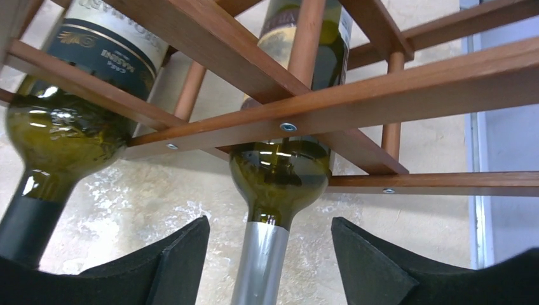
After mirroring the image left-to-right, is the wine rack near 484,81 on the right or left side? -> left
After a horizontal flip of this photo, the bottle near 70,136 would be on which side of the gripper: left or right? -> right
